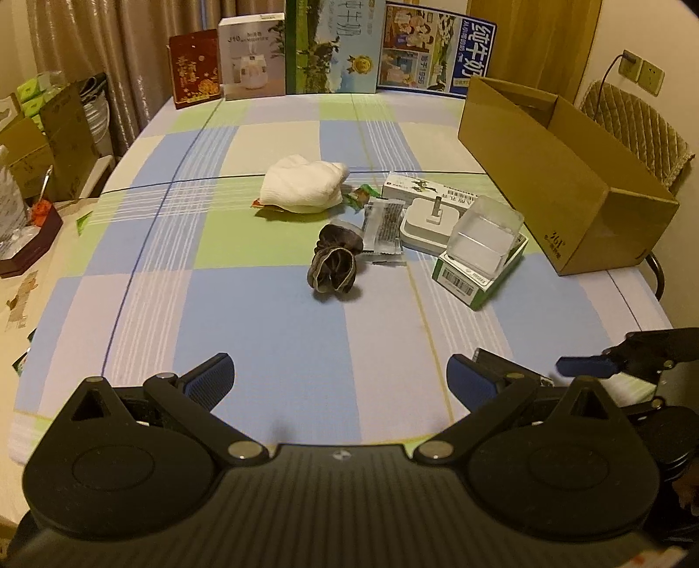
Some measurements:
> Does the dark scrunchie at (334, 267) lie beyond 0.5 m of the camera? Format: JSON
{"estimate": false}
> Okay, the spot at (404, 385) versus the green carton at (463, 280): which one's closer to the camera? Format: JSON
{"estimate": "spot at (404, 385)"}
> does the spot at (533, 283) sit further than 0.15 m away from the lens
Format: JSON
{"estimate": true}
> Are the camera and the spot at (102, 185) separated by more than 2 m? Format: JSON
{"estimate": false}
